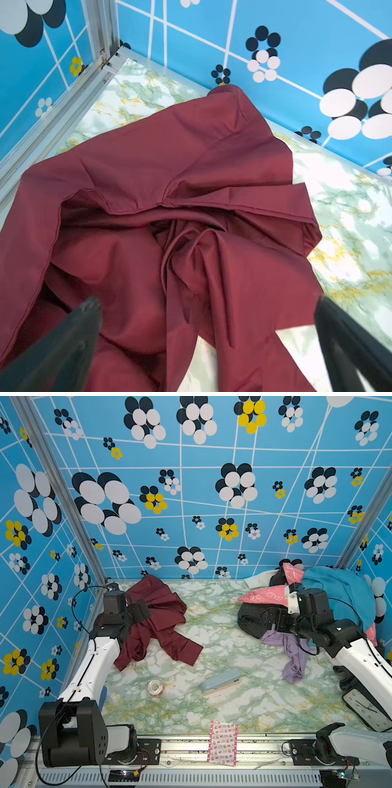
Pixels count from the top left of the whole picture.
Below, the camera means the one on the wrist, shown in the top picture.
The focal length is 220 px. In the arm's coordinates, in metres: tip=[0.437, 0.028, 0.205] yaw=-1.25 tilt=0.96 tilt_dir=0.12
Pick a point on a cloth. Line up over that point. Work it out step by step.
Cloth: pixel (150, 177)
Where the gripper would land: (164, 306)
Offset right in the image ~ -0.024 m
Offset up in the image ~ 0.125 m
Image right, in the arm's axes = (cos(yaw), sin(yaw)) = (cos(-1.25), sin(-1.25)) = (0.315, -0.949)
Image up, in the arm's axes = (-sin(yaw), cos(yaw)) = (0.949, 0.315)
Move = offset right * image right + offset up * image up = -0.024 * (0.315, -0.949) + 0.125 * (0.949, 0.315) = (0.111, 0.062) m
Goal = tip + move = (0.437, 0.028) + (0.111, 0.062) = (0.548, 0.090) m
Distance to move = sqrt(0.111**2 + 0.062**2) = 0.127 m
Lined up before the move (within 0.02 m)? 0.127 >= 0.02, so no
